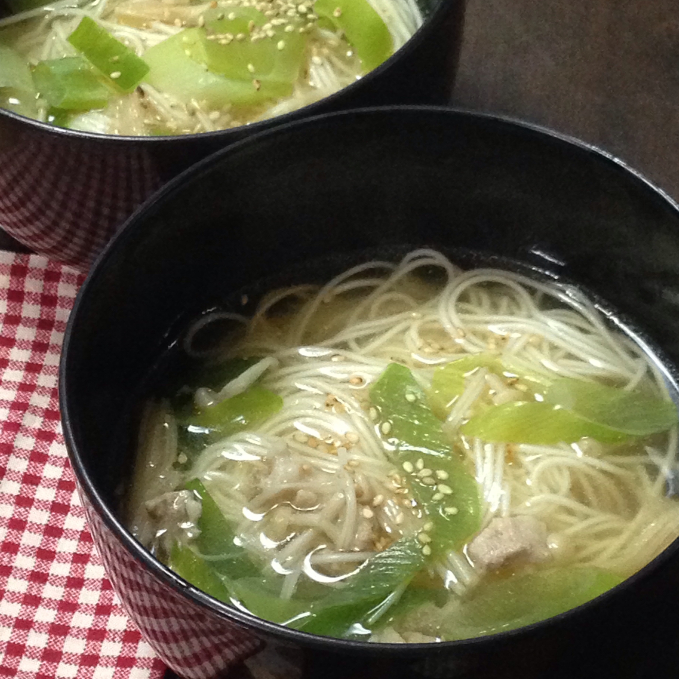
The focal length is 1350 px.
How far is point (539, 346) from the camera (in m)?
0.30
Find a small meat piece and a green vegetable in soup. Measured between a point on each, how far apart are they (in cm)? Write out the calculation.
Small meat piece: pixel (510, 542), depth ≈ 25.7 cm
Green vegetable in soup: pixel (427, 459), depth ≈ 27.6 cm
Difference in the image plane ≈ 2.0 cm
Depth difference = 27.6 - 25.7 = 1.9 cm
Straight-line distance = sqrt(difference in the image plane^2 + depth difference^2) = sqrt(2.0^2 + 1.9^2) = 2.8 cm
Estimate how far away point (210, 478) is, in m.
0.28
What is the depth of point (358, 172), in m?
0.30
